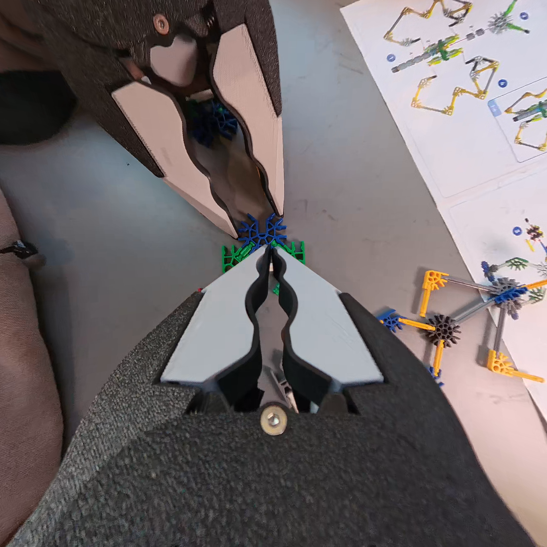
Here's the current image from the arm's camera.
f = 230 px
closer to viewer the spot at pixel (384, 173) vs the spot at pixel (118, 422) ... The spot at pixel (118, 422).
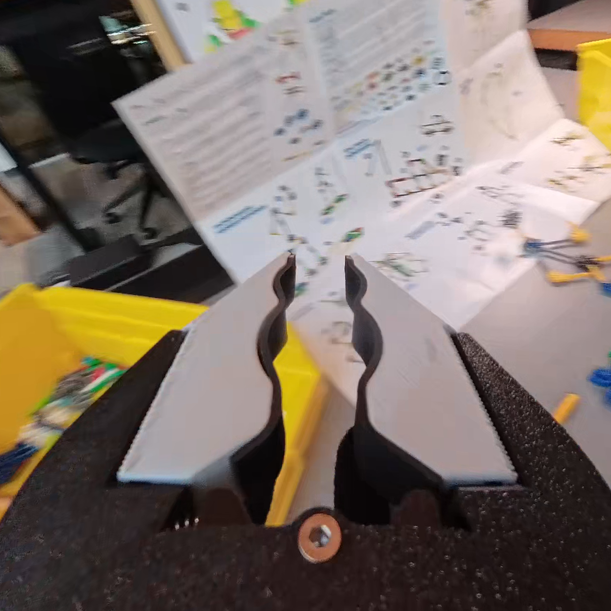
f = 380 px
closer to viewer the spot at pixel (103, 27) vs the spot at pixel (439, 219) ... The spot at pixel (439, 219).
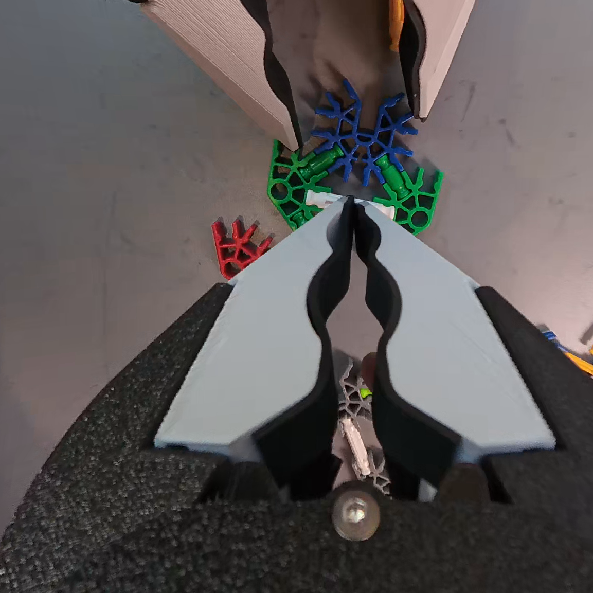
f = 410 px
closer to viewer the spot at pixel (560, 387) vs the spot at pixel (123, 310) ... The spot at pixel (560, 387).
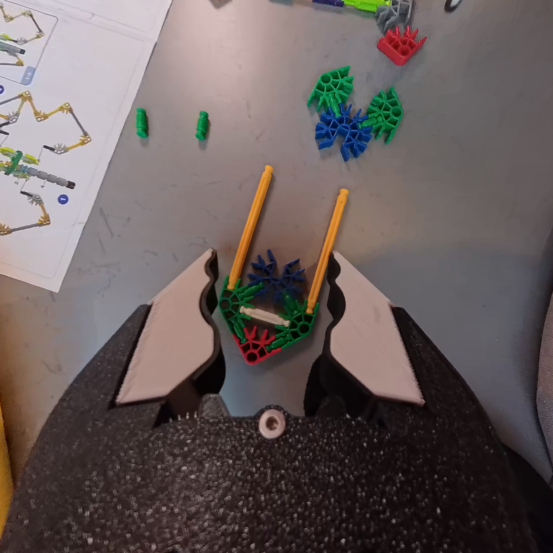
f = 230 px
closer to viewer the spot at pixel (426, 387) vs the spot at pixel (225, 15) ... The spot at pixel (426, 387).
